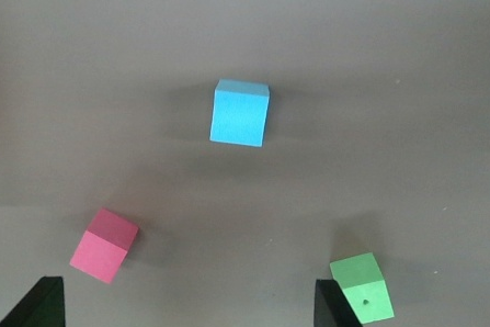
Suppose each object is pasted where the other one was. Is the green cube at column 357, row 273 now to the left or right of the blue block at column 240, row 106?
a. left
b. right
a. left
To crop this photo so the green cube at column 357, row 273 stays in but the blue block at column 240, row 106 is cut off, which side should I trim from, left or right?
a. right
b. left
b. left
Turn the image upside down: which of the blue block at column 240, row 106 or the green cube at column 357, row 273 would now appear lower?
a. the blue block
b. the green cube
a. the blue block
